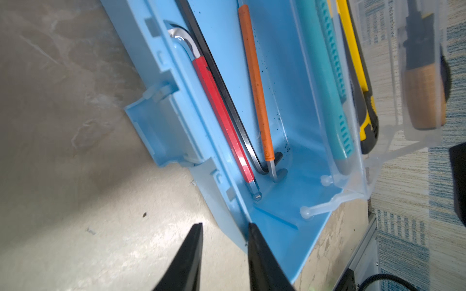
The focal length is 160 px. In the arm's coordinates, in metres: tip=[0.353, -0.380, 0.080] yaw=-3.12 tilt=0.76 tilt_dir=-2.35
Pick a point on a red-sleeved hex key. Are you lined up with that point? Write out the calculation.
Red-sleeved hex key: pixel (222, 113)
Where the gripper would land if lowered vertically: (182, 204)
Offset right in the picture ≈ 0.029 m
Offset up in the picture ≈ 0.076 m
Picture right, in the arm's axes = (cos(yaw), sin(yaw)) = (cos(-3.12), sin(-3.12)) = (-1.000, -0.022)
Picture up, in the arm's axes = (-sin(yaw), cos(yaw)) = (0.022, -1.000)
Move = offset right · picture right + offset up · picture up = 0.029 · (-1.000, -0.022) + 0.076 · (0.022, -1.000) = (-0.027, -0.077) m
Target = tip + move = (0.353, -0.380) + (-0.027, -0.077) = (0.326, -0.457) m
Length of the move = √((-0.027)² + (-0.077)²) = 0.082 m
Lined up (within 0.02 m)? 0.082 ≥ 0.02, so no
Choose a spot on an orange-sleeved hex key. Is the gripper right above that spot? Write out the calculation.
Orange-sleeved hex key: pixel (254, 83)
Where the gripper would land if lowered vertically: (182, 204)
Offset right in the picture ≈ 0.068 m
Offset up in the picture ≈ 0.110 m
Picture right, in the arm's axes = (cos(yaw), sin(yaw)) = (cos(-3.12), sin(-3.12)) = (-1.000, -0.022)
Picture up, in the arm's axes = (-sin(yaw), cos(yaw)) = (0.022, -1.000)
Move = offset right · picture right + offset up · picture up = 0.068 · (-1.000, -0.022) + 0.110 · (0.022, -1.000) = (-0.066, -0.111) m
Target = tip + move = (0.353, -0.380) + (-0.066, -0.111) = (0.287, -0.491) m
Length of the move = √((-0.066)² + (-0.111)²) = 0.129 m
Lined up (within 0.02 m)? 0.129 ≥ 0.02, so no
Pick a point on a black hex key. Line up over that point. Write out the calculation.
Black hex key: pixel (249, 148)
Where the gripper would land if lowered vertically: (182, 204)
Offset right in the picture ≈ 0.065 m
Offset up in the picture ≈ 0.047 m
Picture right, in the arm's axes = (cos(yaw), sin(yaw)) = (cos(-3.12), sin(-3.12)) = (-1.000, -0.022)
Picture up, in the arm's axes = (-sin(yaw), cos(yaw)) = (0.022, -1.000)
Move = offset right · picture right + offset up · picture up = 0.065 · (-1.000, -0.022) + 0.047 · (0.022, -1.000) = (-0.064, -0.048) m
Target = tip + move = (0.353, -0.380) + (-0.064, -0.048) = (0.289, -0.428) m
Length of the move = √((-0.064)² + (-0.048)²) = 0.080 m
Lined up to begin with (within 0.02 m)? 0.080 ≥ 0.02, so no
